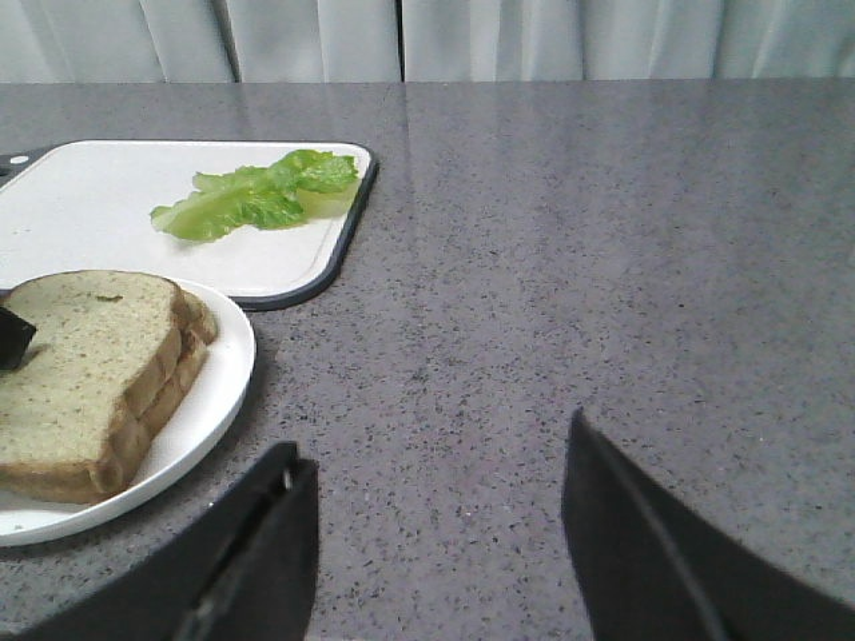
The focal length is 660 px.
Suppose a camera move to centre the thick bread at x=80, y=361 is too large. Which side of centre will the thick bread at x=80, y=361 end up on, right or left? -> right
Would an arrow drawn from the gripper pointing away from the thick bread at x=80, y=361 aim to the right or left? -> right
